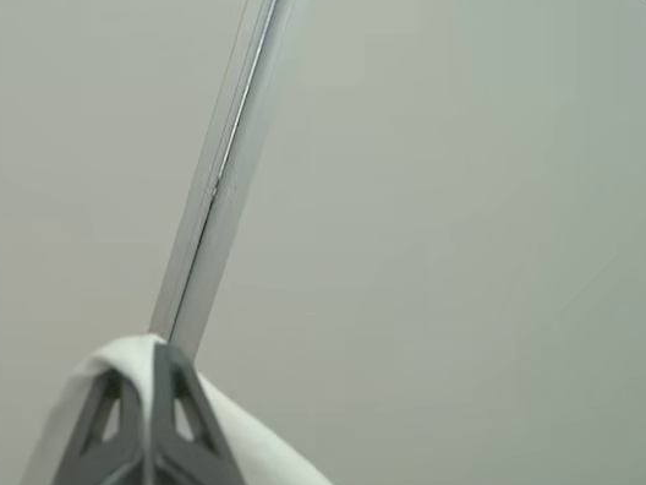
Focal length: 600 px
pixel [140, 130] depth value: 65.8 cm.
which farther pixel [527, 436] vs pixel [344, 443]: Pixel [527, 436].
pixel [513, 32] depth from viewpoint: 89.8 cm.
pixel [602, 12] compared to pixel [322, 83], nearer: Pixel [322, 83].
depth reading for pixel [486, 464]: 95.8 cm.
